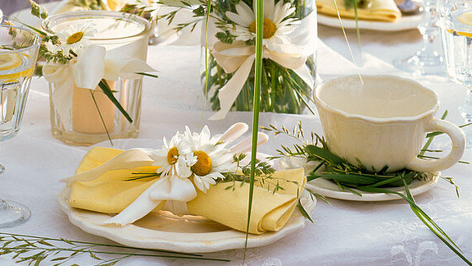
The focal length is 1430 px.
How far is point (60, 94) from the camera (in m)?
1.270
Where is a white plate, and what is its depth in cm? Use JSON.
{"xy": [179, 231], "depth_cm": 109.7}
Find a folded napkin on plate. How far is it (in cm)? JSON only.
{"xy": [201, 204], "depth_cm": 109.9}
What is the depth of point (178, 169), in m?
1.104
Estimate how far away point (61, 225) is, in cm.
113.0
